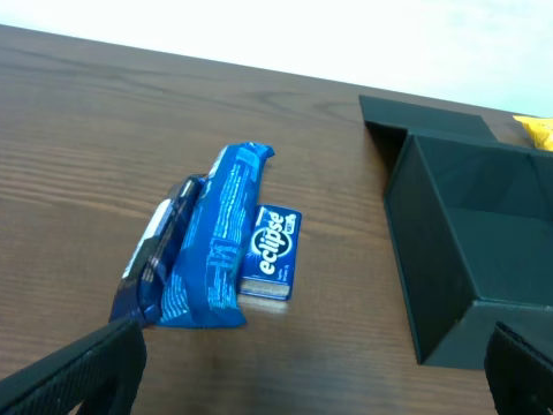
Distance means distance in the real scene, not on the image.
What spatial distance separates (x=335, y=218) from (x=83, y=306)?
215 mm

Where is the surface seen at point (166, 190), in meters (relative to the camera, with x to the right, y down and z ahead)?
(-0.100, -0.015, 0.355)

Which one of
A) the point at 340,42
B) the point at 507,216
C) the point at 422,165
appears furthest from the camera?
the point at 340,42

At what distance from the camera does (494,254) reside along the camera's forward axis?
34.0 cm

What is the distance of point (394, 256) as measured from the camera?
1.069 feet

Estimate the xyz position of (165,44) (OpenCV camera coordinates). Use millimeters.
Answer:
(-167, -248, 585)

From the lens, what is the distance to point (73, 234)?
1.003 feet

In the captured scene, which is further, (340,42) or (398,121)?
(340,42)

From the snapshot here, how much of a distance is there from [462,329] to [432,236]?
0.233 ft

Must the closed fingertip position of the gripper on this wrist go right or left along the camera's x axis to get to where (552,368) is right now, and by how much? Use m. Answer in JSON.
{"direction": "right", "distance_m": 0.044}

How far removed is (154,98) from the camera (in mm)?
478

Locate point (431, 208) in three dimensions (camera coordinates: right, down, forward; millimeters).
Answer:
(118, 0, 274)

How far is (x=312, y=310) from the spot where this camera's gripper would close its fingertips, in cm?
18.8

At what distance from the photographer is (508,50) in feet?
1.811

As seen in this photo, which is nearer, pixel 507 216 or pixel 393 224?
pixel 393 224

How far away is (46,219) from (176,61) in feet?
1.117

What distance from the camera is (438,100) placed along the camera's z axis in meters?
0.599

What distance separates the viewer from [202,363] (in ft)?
0.788

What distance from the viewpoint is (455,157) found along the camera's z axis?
13.44 inches

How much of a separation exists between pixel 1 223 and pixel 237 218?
0.601 ft

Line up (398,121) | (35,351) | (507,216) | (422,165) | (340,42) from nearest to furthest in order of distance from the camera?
(35,351) < (422,165) < (507,216) < (398,121) < (340,42)

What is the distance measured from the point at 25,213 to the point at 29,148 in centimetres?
9.4

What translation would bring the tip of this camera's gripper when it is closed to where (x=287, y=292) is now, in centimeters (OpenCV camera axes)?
(0.0, 2.7, 17.5)

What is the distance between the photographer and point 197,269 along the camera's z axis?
24.7 cm

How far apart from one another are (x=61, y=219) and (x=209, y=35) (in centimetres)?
37.8

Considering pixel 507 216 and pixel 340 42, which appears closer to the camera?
pixel 507 216

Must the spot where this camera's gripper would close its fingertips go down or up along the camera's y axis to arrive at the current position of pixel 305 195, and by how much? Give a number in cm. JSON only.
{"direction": "up", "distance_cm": 4.6}
